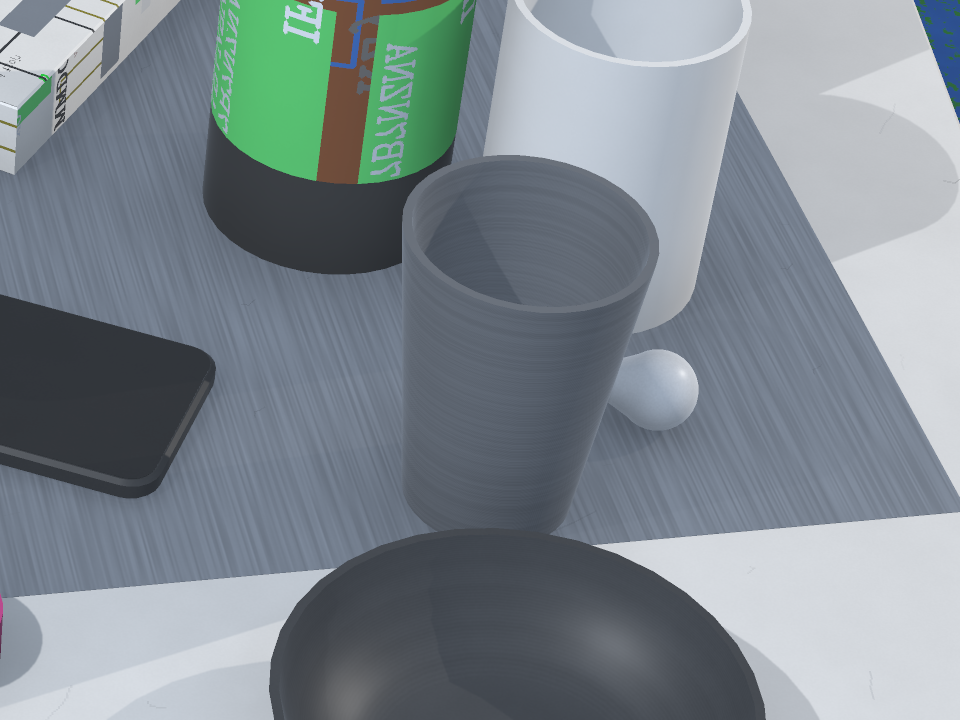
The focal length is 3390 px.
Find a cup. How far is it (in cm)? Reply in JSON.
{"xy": [505, 363], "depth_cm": 103.8}
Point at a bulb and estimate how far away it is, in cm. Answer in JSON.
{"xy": [655, 389], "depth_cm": 113.6}
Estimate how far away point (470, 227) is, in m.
1.09
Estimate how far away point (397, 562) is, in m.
1.04
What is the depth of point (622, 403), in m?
1.14
